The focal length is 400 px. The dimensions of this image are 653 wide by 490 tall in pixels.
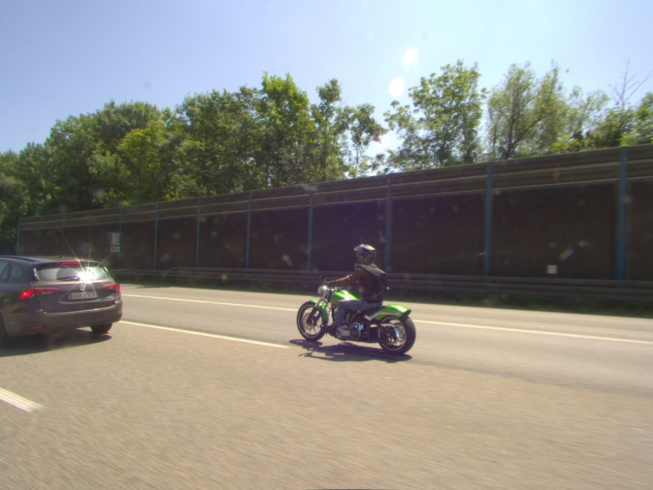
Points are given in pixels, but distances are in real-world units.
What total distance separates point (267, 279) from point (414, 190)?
7.57m

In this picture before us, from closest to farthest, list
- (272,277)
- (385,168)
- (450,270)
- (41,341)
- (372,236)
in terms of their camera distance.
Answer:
(41,341) → (450,270) → (372,236) → (272,277) → (385,168)

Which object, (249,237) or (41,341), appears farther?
(249,237)

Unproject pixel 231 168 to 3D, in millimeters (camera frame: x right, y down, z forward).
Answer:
(-6023, -4682, 26063)

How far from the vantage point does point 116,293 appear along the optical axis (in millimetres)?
7287

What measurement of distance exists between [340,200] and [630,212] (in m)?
10.7

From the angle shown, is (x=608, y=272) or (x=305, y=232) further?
(x=305, y=232)

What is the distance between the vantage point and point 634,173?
11.9 m

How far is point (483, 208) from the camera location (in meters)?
14.3

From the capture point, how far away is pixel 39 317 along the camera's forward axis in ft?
20.6

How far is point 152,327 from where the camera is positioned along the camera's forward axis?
873 centimetres

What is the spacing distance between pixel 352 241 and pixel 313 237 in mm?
2109

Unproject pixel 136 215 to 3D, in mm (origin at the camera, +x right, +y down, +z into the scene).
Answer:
(-12413, -1842, 27070)

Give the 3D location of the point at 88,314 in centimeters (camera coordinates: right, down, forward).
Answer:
(-387, 109, 673)

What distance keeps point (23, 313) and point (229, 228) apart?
15.6 metres

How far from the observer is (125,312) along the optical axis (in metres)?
7.31

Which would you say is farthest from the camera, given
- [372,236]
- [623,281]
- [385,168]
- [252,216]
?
[385,168]

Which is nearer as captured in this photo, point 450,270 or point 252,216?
point 450,270

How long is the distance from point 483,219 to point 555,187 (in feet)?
8.33

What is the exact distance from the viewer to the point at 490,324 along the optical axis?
9092 millimetres

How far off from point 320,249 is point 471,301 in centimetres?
741

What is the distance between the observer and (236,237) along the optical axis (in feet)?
70.7

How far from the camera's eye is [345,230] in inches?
694
